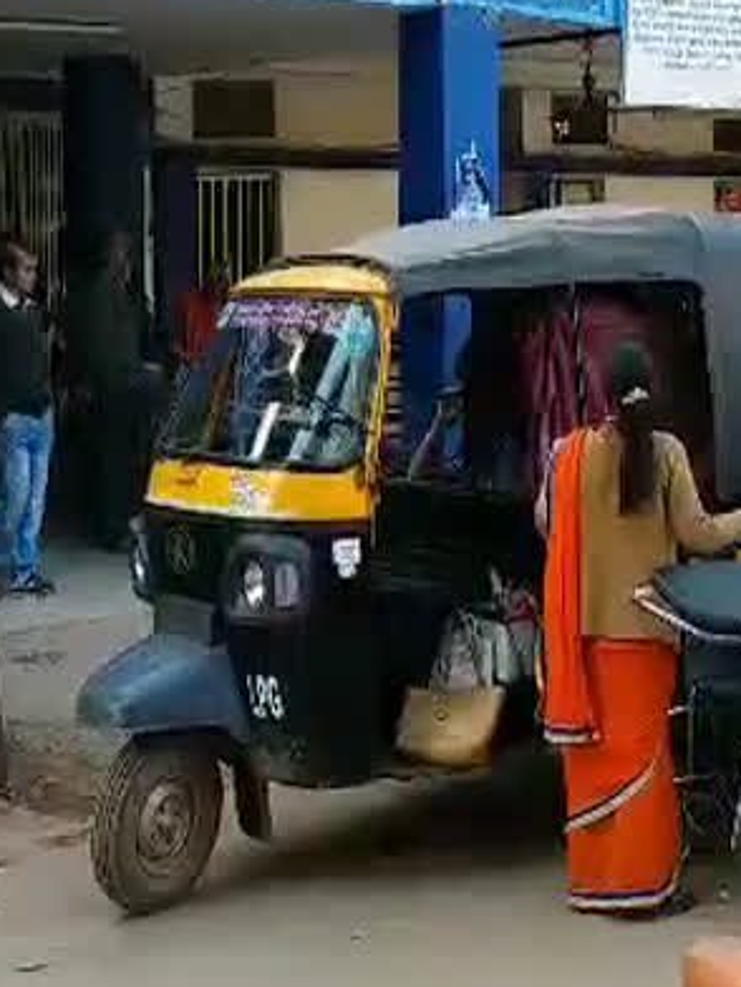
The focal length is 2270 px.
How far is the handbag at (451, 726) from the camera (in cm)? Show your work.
Opposite edges: (397, 726), (499, 726)
Real size: about 31.0 cm
Size in pixels = 499 - 397 = 102 px
Depth = focal length * real size / size in pixels = 2270 * 31.0 / 102 = 689.9 cm
